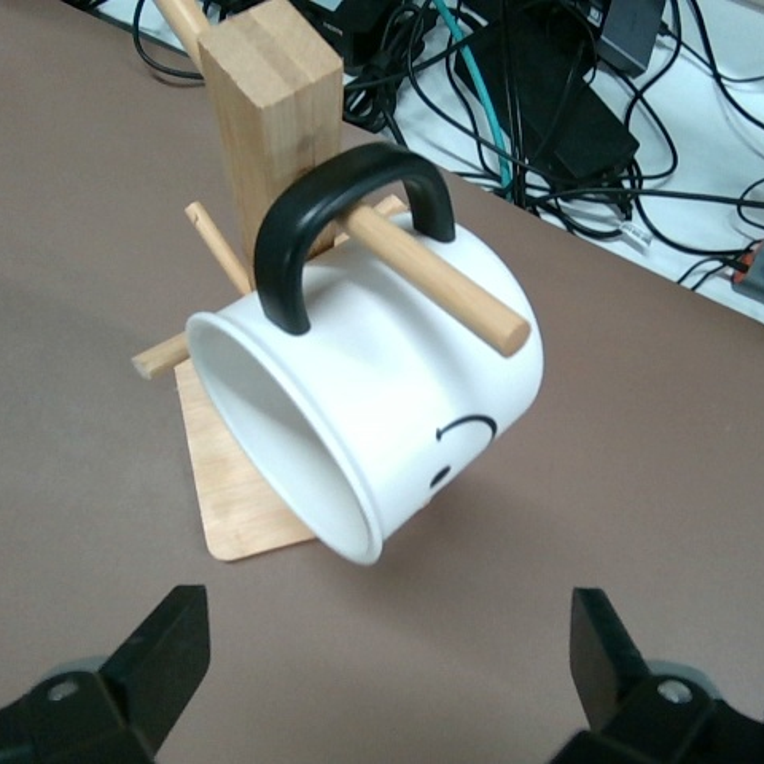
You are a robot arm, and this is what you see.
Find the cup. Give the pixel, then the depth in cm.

(374, 408), 16.7 cm

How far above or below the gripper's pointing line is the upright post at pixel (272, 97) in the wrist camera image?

13.0 cm up.

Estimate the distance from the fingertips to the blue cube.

Can't see any blue cube.

